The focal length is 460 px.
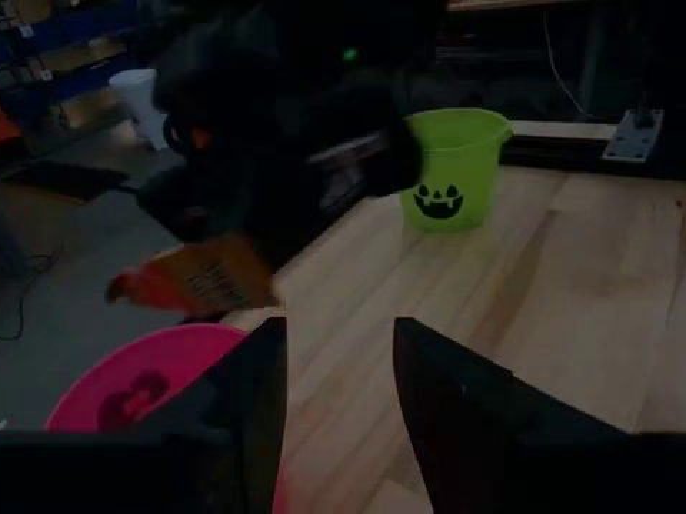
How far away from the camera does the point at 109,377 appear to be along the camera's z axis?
317 mm

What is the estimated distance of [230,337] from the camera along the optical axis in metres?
0.324

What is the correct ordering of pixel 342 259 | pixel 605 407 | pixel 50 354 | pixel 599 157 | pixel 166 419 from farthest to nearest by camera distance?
pixel 50 354, pixel 599 157, pixel 342 259, pixel 605 407, pixel 166 419

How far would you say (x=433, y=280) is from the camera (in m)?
0.530

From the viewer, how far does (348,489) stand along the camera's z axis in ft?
1.110

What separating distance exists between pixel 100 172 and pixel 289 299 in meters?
3.612

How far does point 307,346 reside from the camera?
1.534ft

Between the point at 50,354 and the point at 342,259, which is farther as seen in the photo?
the point at 50,354

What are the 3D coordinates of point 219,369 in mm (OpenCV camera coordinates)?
(-21, 19, 75)

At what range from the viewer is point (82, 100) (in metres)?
4.469

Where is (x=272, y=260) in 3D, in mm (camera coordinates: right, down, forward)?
(-40, 2, 254)

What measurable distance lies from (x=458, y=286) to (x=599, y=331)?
13.7 cm

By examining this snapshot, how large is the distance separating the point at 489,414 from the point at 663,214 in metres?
0.625

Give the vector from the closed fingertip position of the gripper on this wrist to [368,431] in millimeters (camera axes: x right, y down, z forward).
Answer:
(19, 122, 267)

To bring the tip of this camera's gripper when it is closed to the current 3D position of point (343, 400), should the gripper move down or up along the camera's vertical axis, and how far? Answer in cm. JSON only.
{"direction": "down", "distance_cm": 10.6}

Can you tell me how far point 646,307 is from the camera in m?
0.453

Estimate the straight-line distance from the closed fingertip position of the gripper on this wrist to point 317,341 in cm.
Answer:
36.9

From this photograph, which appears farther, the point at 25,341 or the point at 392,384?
the point at 25,341

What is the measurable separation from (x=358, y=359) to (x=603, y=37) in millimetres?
3040

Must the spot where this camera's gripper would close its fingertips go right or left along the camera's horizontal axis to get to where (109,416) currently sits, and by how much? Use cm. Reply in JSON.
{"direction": "left", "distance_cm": 16.9}

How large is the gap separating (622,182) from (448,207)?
0.852 ft

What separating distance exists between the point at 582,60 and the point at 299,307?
3083 millimetres

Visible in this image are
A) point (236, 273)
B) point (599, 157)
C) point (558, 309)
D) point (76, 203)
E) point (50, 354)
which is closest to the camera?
point (236, 273)

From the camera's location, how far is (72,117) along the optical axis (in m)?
4.427

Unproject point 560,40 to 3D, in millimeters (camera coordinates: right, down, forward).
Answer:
(1332, -1331, 2965)

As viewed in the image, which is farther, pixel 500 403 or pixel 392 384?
pixel 392 384

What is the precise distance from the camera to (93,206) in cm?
302.3
